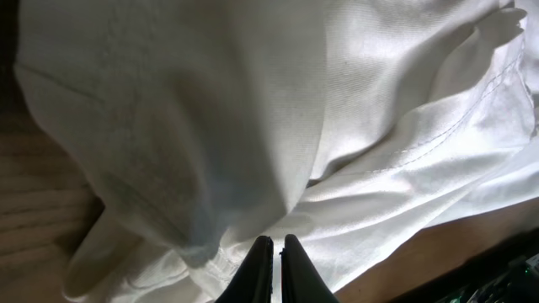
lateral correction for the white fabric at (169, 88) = left
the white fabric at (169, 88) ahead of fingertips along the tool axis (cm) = 2.1
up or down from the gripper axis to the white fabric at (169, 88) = up
